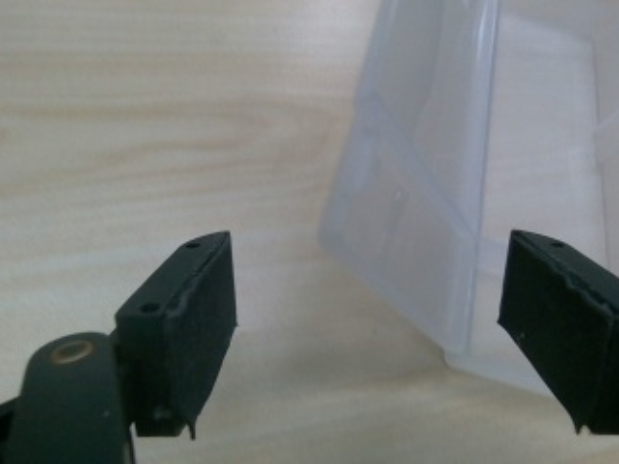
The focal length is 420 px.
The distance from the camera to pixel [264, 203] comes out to 16 centimetres.
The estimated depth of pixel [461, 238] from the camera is 17 centimetres.
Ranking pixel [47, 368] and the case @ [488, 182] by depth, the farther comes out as the case @ [488, 182].
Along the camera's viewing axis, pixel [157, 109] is 18 centimetres out.
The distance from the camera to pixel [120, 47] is 19 centimetres.
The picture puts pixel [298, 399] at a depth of 14 centimetres.
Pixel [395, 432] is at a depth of 14 centimetres.
